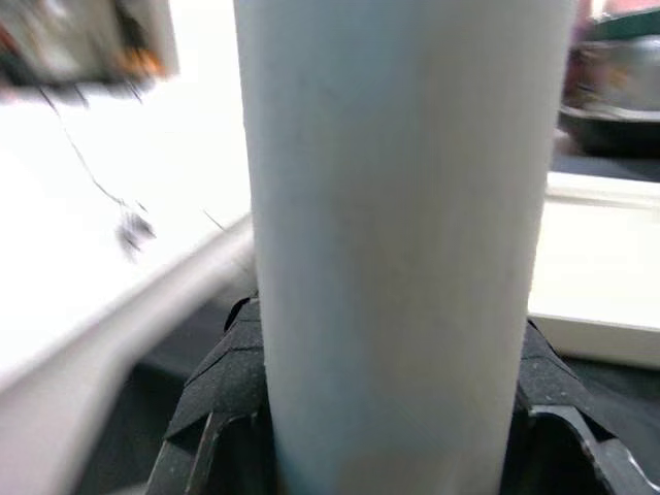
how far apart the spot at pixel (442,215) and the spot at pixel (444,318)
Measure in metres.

About 0.017 m.

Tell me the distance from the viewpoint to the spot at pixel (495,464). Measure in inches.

About 2.6 in.

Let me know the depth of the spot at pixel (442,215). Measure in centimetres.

About 6.1 cm.

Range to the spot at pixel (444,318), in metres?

About 0.066 m.

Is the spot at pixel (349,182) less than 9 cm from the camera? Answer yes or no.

Yes.

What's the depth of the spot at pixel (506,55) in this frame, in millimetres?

About 54 mm.

